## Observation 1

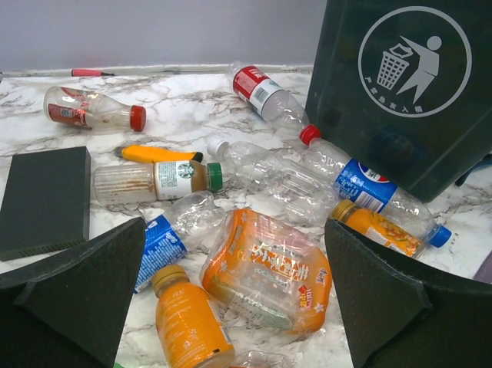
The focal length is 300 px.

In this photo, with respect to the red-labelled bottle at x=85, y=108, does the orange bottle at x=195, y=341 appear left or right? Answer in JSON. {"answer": "right"}
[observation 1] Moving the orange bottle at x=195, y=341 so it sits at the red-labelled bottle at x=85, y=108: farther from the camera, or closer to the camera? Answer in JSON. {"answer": "farther"}
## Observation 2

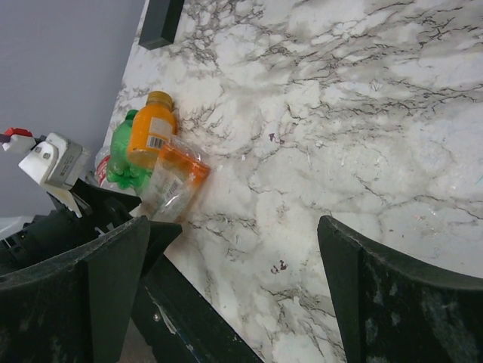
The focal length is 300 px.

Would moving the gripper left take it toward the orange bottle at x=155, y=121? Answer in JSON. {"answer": true}
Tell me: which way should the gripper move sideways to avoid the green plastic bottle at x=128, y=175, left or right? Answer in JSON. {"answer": "right"}
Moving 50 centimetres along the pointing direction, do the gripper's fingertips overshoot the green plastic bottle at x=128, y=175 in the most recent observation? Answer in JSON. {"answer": true}
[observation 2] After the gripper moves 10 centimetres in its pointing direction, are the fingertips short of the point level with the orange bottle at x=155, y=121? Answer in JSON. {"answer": true}
